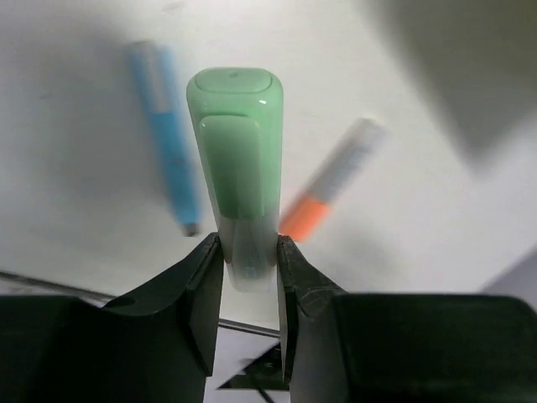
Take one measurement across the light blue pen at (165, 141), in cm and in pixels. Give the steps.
Actual size ~ 12.3 cm
Opposite edges: (147, 41), (181, 224)
Size in the image = sqrt((181 - 147)**2 + (224 - 41)**2) = 186 px
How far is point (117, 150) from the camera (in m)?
0.199
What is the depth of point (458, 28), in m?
0.233
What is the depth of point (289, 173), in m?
0.259
